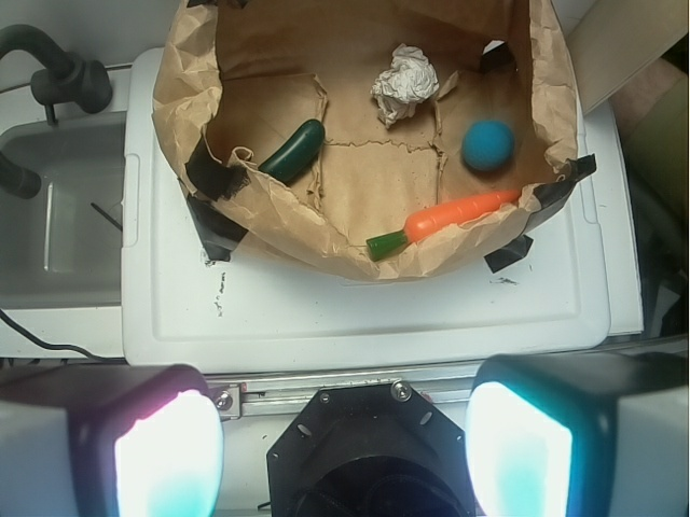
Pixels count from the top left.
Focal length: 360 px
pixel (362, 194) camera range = 297 millimeters
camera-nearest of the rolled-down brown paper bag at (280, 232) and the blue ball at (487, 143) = The rolled-down brown paper bag
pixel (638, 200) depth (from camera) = 318 millimeters
